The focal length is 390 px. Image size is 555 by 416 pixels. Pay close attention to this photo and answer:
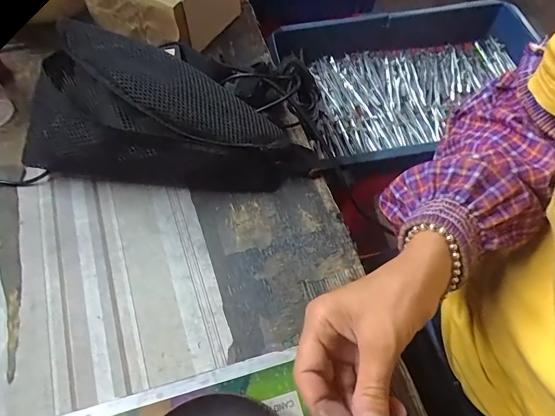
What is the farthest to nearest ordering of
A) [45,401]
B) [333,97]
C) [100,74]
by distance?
[333,97] → [100,74] → [45,401]

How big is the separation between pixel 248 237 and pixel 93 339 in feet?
0.499

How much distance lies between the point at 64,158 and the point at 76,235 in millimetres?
72

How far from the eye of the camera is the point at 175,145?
0.342m

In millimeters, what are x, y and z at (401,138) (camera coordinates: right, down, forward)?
(189, -106, 601)

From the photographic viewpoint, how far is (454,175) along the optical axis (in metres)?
0.294

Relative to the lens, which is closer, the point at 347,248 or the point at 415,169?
the point at 415,169

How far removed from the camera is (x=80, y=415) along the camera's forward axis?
0.287m

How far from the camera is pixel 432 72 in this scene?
670 millimetres

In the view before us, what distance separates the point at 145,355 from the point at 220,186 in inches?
6.53

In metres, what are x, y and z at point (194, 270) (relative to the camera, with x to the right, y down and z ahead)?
(-0.074, 0.055, 0.348)

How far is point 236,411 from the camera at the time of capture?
0.274 m

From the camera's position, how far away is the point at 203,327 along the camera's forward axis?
323 mm

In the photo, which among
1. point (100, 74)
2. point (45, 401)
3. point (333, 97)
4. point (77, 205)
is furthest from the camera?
point (333, 97)

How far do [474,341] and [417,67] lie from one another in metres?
0.478

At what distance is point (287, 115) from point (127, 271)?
231 mm

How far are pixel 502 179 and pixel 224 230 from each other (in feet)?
0.761

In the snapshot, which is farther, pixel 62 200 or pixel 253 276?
pixel 62 200

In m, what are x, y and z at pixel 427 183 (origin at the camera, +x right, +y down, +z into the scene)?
(0.117, -0.019, 0.308)

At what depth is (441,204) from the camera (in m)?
0.286

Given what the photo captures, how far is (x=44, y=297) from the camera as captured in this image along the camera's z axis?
0.336 m

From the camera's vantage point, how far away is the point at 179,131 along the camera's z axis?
1.122ft
